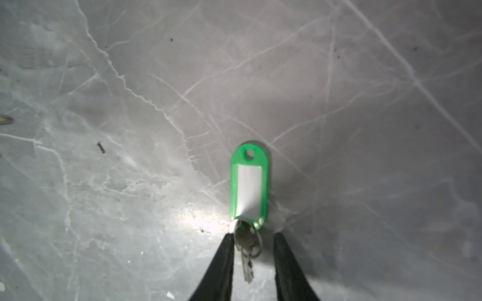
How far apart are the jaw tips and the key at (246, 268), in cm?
2.0 cm
